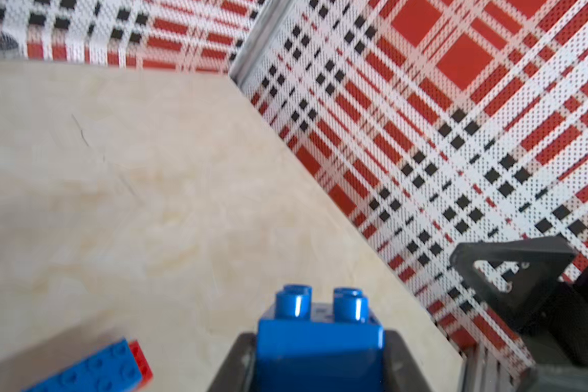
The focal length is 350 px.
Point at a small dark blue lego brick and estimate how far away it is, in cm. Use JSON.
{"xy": [318, 343], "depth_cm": 8.4}
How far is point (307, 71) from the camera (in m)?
0.755
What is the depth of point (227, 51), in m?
0.761
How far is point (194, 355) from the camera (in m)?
0.338
